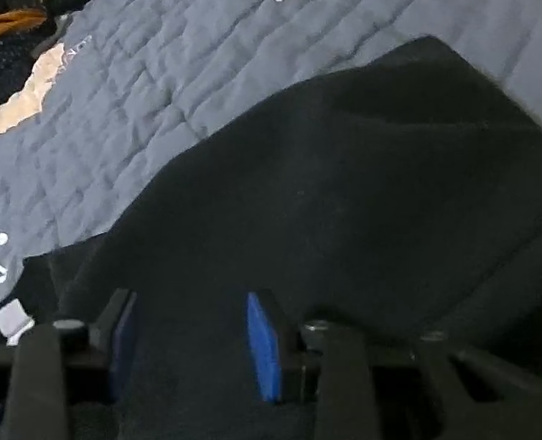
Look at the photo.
How far does the surface at (520, 392) lie from the point of view of this shot?
The depth is 75mm.
What's the range from the camera to the surface at (139, 158)?
427mm from the camera.
Which sits in front relative to the camera, the surface at (347, 375) or the surface at (103, 52)?
The surface at (347, 375) is closer to the camera.
From the camera's point of view, which is nearer: the surface at (199, 7) or the surface at (501, 380)?
Going with the surface at (501, 380).
Roughly how far is the surface at (526, 25) from the surface at (501, 380) in the actual scene?
It's about 263mm.
Give me the range from the camera to the surface at (526, 25).
About 273mm from the camera.
